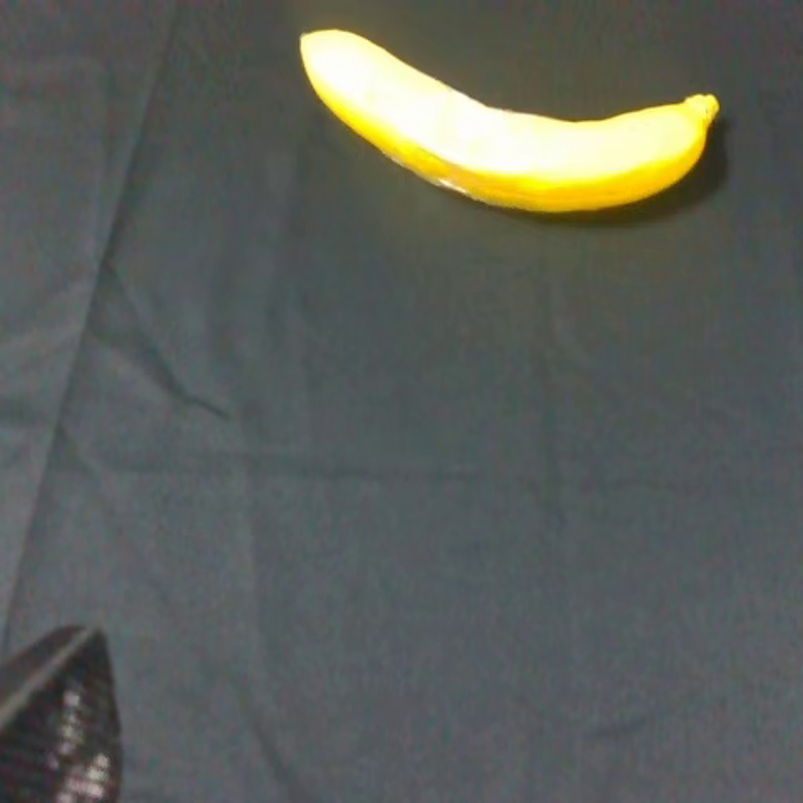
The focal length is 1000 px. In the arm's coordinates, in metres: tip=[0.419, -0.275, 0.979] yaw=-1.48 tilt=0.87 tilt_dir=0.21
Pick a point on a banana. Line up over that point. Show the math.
Banana: at (504, 136)
Where the gripper would land: below the picture
Offset right in the picture: about -0.012 m
Offset up in the picture: about 0.266 m
Picture right, in the arm's axes = (cos(yaw), sin(yaw)) = (cos(-1.48), sin(-1.48)) = (0.091, -0.996)
Picture up, in the arm's axes = (-sin(yaw), cos(yaw)) = (0.996, 0.091)
Move = offset right * picture right + offset up * picture up = -0.012 * (0.091, -0.996) + 0.266 * (0.996, 0.091) = (0.264, 0.036) m
Goal = tip + move = (0.419, -0.275) + (0.264, 0.036) = (0.683, -0.239) m
Length of the move = sqrt(0.264^2 + 0.036^2) = 0.266 m
Lined up to begin with (within 0.02 m)? 0.266 >= 0.02, so no
